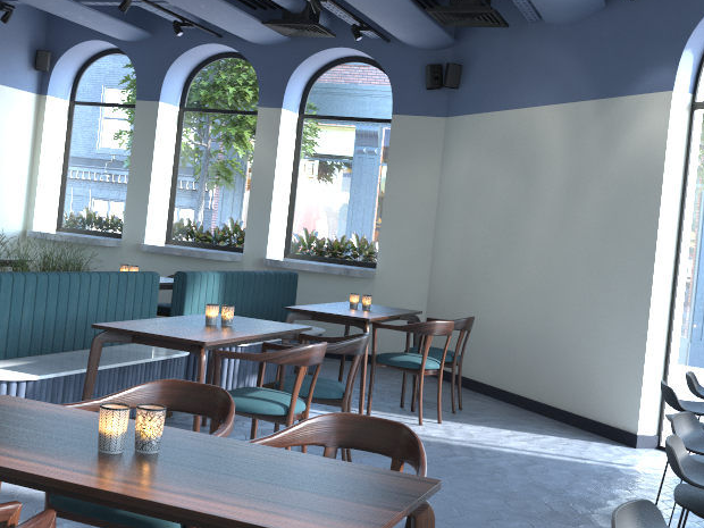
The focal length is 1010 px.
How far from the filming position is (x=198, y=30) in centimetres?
1156

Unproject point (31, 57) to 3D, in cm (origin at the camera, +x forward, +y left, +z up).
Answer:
(1207, 392, 253)

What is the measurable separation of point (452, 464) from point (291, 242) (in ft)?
18.6

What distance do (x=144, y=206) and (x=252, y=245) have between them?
1.49 meters

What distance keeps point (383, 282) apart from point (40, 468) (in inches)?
334

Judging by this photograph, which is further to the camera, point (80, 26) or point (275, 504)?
point (80, 26)

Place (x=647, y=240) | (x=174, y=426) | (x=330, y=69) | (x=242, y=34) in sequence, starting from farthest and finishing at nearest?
(x=330, y=69)
(x=242, y=34)
(x=647, y=240)
(x=174, y=426)

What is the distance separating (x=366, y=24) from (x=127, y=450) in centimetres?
794

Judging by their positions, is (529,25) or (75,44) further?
(75,44)

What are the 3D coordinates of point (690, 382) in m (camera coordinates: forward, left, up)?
(5.08, -1.67, -0.58)

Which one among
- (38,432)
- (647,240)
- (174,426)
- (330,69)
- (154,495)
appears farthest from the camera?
(330,69)

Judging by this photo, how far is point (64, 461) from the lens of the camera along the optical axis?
8.07 feet

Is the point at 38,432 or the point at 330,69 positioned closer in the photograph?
the point at 38,432

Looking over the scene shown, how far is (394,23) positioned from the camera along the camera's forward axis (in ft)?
30.9

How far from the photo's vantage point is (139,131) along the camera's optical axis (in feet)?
38.8

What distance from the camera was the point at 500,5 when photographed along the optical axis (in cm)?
979

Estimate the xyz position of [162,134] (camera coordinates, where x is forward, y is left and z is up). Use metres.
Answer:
(11.89, 2.26, 1.55)

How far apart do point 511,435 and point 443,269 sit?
3.03 meters

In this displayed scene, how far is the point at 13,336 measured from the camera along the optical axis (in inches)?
227

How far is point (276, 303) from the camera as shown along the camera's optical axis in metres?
9.27

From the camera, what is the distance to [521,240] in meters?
9.18

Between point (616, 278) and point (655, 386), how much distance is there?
879 mm

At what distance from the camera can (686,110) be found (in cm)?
764
